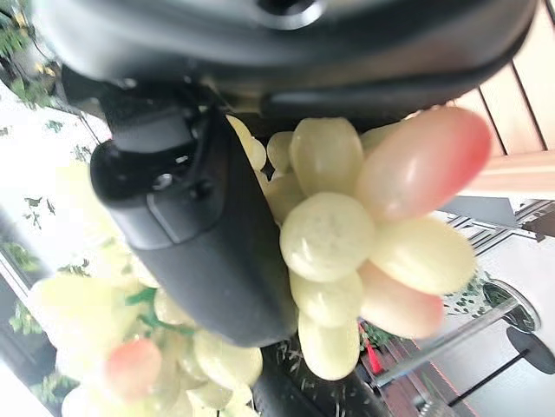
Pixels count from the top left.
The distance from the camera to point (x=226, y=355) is 85 mm.
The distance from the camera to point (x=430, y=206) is 69 mm.
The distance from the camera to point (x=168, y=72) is 55 mm.
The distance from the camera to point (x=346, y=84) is 59 mm.
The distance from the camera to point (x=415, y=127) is 66 mm.
